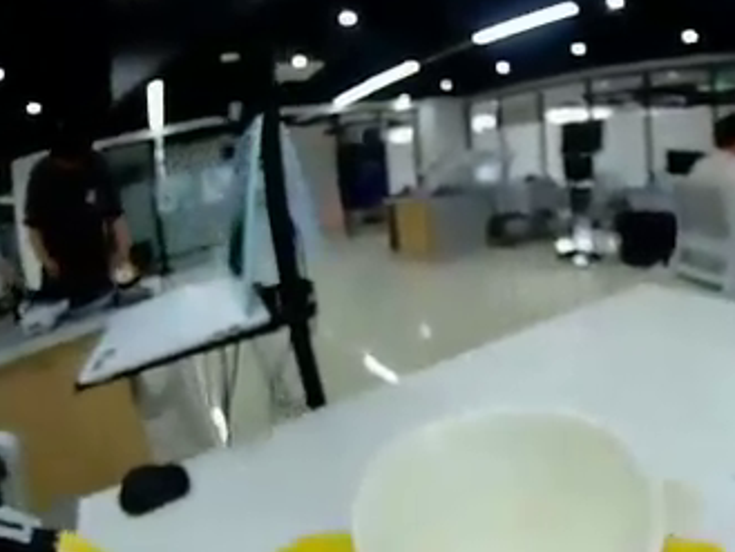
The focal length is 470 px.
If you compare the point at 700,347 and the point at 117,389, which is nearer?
the point at 700,347

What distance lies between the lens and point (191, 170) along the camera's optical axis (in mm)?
5647

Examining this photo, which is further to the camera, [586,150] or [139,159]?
[139,159]

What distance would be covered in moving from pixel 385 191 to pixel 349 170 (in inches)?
21.13

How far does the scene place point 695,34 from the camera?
142.40 inches

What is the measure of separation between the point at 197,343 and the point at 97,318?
53.05 inches

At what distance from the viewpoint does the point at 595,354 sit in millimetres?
670

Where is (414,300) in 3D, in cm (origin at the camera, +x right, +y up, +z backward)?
(39.0, -20.4, -392.9)

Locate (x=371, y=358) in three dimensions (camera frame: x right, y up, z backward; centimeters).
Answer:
(2.2, -50.3, -288.9)

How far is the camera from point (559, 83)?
4.821 metres

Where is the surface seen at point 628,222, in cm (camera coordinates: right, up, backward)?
(241.5, 55.8, -395.3)

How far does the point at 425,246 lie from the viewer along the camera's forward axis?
518.7 cm

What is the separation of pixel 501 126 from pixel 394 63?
60.26 inches

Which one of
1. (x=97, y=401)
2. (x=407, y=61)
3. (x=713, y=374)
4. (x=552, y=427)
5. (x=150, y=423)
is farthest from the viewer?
(x=407, y=61)

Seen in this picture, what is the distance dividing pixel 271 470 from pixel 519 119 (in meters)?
5.350

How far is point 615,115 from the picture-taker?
469.3 centimetres

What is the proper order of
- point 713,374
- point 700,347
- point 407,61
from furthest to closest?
point 407,61 > point 700,347 > point 713,374

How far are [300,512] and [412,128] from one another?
5.661m

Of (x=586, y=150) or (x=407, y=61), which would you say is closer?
(x=586, y=150)

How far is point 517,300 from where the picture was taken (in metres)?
3.536

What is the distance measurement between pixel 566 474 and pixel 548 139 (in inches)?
218.30

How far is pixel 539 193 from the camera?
490.4 cm

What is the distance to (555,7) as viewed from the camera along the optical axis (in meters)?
3.518
